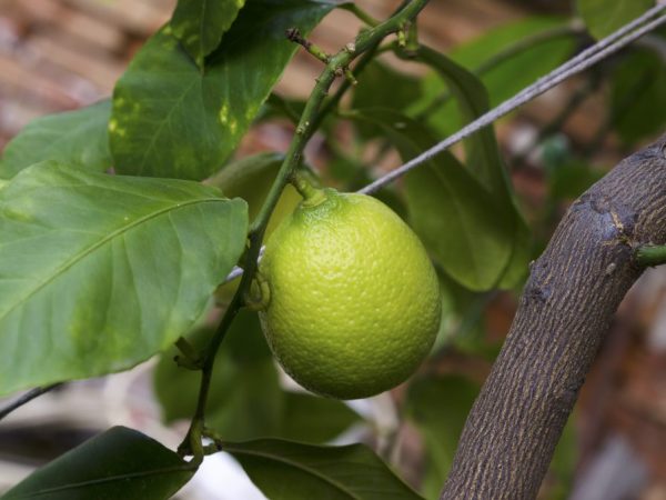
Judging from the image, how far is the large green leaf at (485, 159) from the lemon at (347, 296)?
~13.6 centimetres.
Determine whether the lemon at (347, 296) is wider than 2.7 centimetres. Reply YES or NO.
YES.
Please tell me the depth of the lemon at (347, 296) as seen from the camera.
~47.1 centimetres.
